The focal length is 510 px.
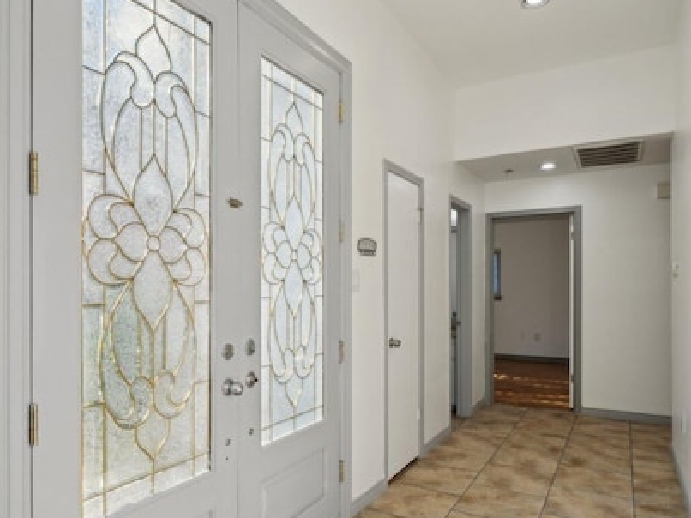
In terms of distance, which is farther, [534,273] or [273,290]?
[534,273]

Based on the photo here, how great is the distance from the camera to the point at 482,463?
3785 mm

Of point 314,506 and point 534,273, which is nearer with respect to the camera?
point 314,506

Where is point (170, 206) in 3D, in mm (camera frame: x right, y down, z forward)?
(-621, -182, 1781)

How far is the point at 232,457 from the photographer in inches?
78.5

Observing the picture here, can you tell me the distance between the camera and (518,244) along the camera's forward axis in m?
8.98

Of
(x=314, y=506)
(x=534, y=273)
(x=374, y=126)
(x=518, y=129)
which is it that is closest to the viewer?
(x=314, y=506)

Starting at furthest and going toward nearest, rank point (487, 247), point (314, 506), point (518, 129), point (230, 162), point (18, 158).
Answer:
point (487, 247) > point (518, 129) > point (314, 506) > point (230, 162) > point (18, 158)

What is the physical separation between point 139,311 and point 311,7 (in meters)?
1.81

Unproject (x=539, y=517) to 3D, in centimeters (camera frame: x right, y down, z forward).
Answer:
(112, 150, 290)

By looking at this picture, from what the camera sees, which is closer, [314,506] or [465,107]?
[314,506]

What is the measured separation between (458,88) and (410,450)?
3263mm

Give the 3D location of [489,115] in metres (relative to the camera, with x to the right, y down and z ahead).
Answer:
(1.29, -1.28, 4.74)

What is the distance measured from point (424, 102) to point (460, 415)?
306 centimetres

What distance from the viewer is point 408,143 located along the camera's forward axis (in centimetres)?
379

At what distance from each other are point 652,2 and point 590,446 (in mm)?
3304

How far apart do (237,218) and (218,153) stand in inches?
10.6

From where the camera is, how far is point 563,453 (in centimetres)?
404

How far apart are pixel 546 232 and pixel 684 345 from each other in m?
5.72

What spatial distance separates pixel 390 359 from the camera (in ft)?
11.2

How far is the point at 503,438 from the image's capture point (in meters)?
4.44

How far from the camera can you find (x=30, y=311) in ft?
4.25

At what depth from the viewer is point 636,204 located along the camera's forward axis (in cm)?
516
